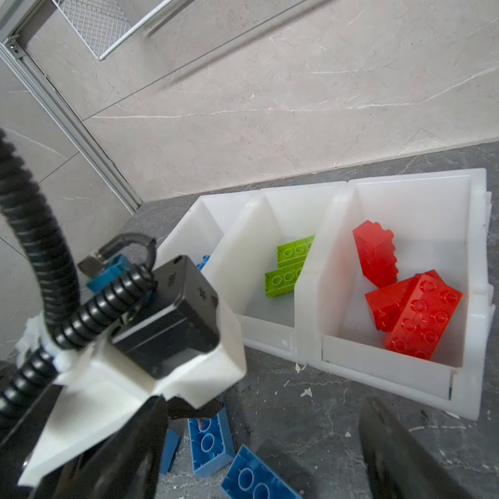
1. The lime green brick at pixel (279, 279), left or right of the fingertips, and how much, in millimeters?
The side offset from the fingertips to the lime green brick at pixel (279, 279) works out to 23 millimeters right.
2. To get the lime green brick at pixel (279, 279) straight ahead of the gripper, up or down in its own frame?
In the tool frame, the vertical direction toward the lime green brick at pixel (279, 279) is down.
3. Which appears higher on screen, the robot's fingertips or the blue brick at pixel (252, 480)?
In the image, the robot's fingertips appear higher than the blue brick at pixel (252, 480).
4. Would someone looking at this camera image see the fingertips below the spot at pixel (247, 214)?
Yes.
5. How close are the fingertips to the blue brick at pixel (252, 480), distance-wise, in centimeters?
Right now, the blue brick at pixel (252, 480) is 16.6 centimeters from the gripper tips.
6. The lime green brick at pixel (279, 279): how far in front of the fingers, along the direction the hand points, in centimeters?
The remaining forward travel before the fingers are even with the lime green brick at pixel (279, 279) is 23.0 centimeters.
